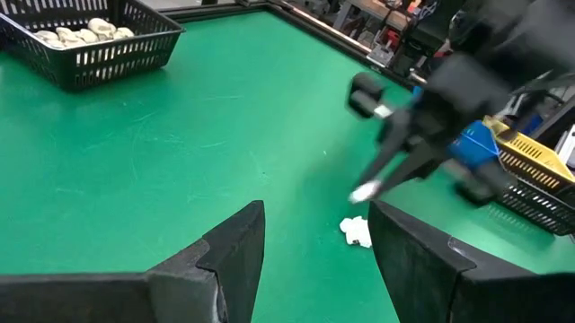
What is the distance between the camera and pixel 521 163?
52.0 cm

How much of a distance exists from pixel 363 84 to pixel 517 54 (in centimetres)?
13.6

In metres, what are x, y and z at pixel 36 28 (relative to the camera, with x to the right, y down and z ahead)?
(-0.278, -0.147, 0.316)

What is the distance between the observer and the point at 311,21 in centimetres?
76.4

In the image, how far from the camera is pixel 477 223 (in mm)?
397

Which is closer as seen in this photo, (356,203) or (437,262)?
(437,262)

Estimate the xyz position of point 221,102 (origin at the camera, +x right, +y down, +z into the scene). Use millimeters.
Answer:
(-88, -76, 376)

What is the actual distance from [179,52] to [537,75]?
433 millimetres

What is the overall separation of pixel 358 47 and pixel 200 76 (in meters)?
0.481

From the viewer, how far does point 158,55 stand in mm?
351

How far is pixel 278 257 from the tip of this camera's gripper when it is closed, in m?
0.131

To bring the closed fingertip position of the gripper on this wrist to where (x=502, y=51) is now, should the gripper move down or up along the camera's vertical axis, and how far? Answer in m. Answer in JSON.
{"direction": "up", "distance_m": 0.110}

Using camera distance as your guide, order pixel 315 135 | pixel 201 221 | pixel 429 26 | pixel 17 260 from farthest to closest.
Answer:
pixel 429 26 → pixel 315 135 → pixel 201 221 → pixel 17 260

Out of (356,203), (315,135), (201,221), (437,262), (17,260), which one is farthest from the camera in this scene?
(315,135)

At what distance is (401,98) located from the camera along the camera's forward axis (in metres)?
0.646

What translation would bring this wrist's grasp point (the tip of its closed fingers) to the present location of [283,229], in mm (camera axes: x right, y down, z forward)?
(-15, 39, 143)

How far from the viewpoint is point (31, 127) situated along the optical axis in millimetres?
228

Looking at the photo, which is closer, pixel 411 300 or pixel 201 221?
pixel 411 300

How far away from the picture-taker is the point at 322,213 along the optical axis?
0.946ft

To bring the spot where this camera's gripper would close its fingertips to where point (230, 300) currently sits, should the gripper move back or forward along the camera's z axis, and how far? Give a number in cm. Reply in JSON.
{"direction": "back", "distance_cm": 4.3}

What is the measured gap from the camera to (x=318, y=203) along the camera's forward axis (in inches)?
11.74

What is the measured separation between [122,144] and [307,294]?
0.655 ft

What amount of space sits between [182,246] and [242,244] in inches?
5.78

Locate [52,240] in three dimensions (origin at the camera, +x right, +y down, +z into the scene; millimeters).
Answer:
(-141, 47, 171)

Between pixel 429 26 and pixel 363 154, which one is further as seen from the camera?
pixel 429 26

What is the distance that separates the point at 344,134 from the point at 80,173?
33.6cm

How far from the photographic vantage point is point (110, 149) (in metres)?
0.244
